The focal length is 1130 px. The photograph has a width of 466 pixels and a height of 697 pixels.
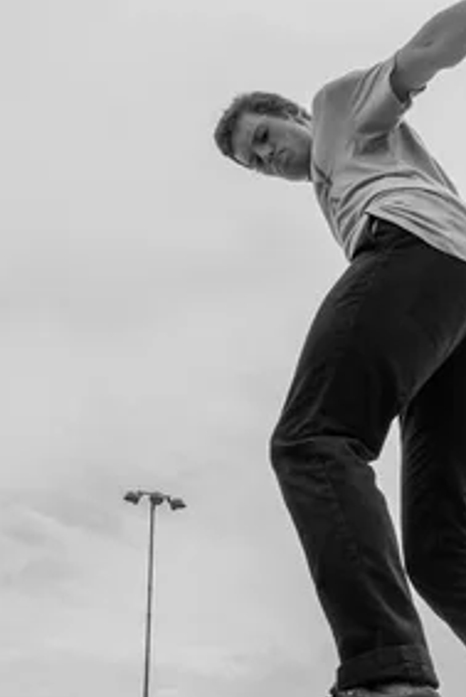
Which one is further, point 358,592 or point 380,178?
point 380,178

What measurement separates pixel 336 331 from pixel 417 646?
60cm

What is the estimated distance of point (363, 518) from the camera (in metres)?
2.07

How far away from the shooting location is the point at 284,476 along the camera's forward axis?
85.2 inches

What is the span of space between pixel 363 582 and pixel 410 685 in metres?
0.20

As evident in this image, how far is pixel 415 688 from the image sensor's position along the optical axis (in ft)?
6.58

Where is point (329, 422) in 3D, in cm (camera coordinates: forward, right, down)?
(215, 18, 14)

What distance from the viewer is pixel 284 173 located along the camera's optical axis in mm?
2722

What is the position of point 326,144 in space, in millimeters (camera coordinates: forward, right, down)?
(2482, 204, -445)

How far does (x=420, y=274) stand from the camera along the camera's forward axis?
2.20 m

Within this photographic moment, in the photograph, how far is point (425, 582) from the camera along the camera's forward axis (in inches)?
93.7

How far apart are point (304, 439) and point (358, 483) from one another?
0.14 m

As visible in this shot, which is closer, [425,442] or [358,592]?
[358,592]

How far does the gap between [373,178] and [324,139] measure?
0.51 ft

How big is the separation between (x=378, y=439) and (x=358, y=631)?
14.7 inches

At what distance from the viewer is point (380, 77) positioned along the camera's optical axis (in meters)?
2.35

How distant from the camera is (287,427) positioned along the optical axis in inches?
87.0

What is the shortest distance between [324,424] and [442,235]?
45cm

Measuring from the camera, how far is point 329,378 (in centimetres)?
216

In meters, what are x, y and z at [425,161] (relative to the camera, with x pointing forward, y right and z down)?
(2.57, 0.43, -0.42)
